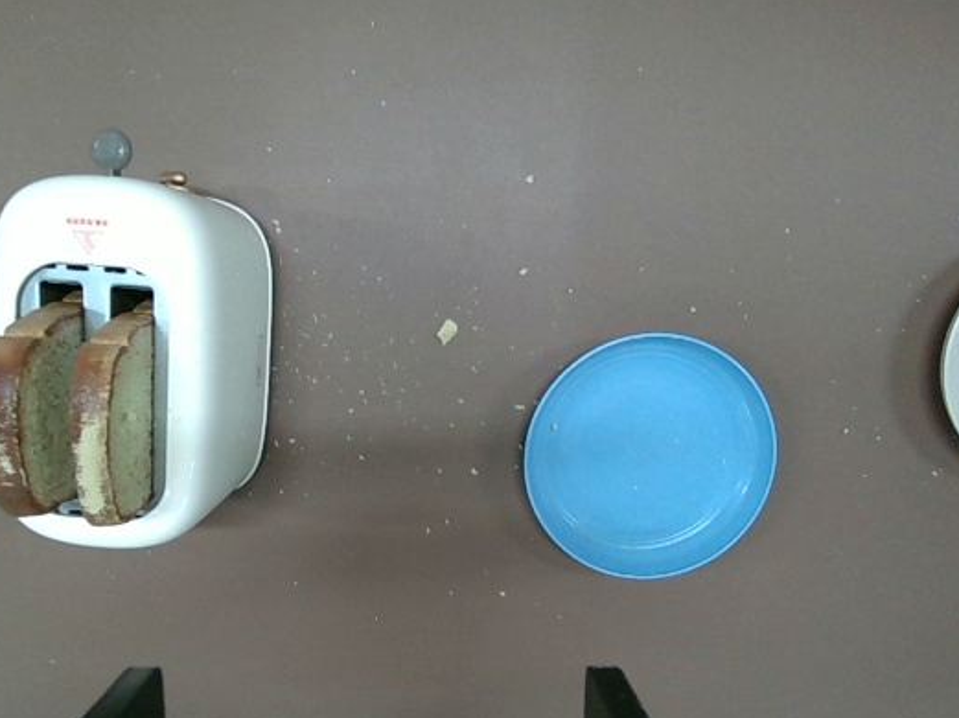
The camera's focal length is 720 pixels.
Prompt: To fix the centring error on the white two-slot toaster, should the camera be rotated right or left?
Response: Left.

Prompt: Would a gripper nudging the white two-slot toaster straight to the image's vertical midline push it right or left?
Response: Right.

